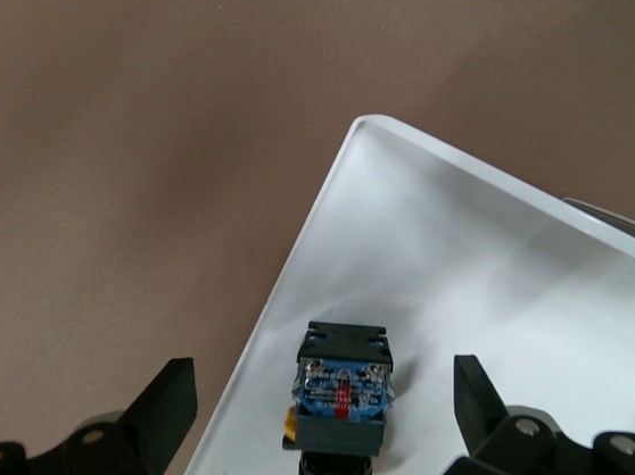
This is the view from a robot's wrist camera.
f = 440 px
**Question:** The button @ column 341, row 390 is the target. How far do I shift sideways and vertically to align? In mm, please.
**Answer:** right 7 millimetres; down 6 millimetres

